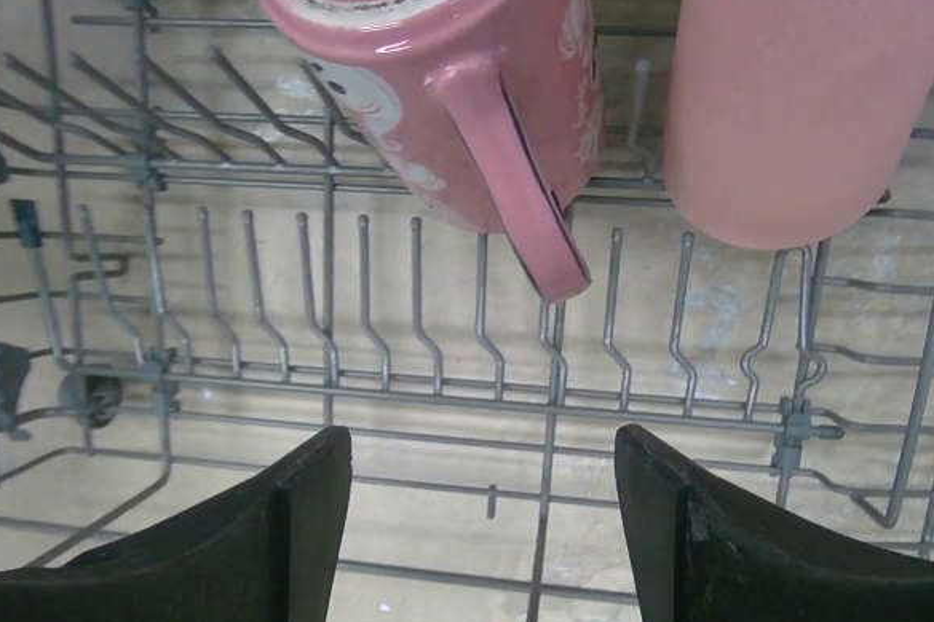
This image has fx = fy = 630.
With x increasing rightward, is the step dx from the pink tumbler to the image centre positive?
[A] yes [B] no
B
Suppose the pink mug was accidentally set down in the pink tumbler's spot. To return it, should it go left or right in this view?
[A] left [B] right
A
